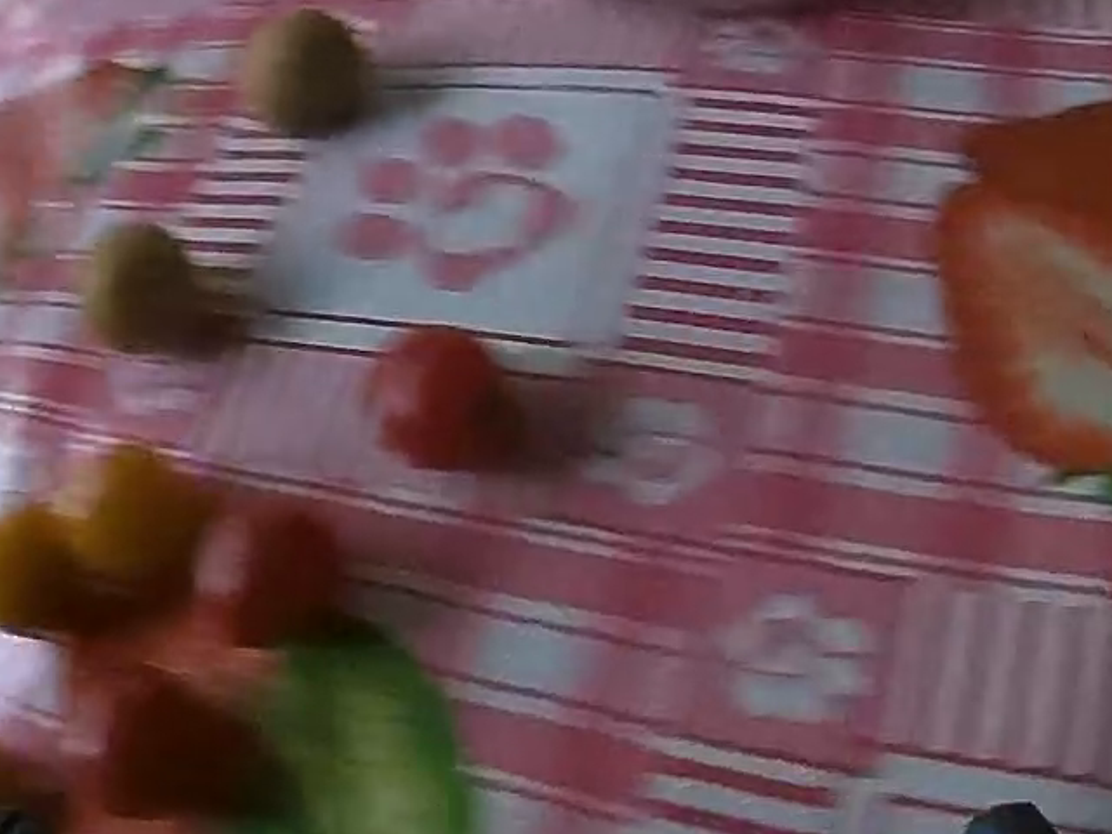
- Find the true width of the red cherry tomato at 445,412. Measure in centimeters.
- 2.2 centimeters
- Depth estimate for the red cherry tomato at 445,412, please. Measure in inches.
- 6.2 inches
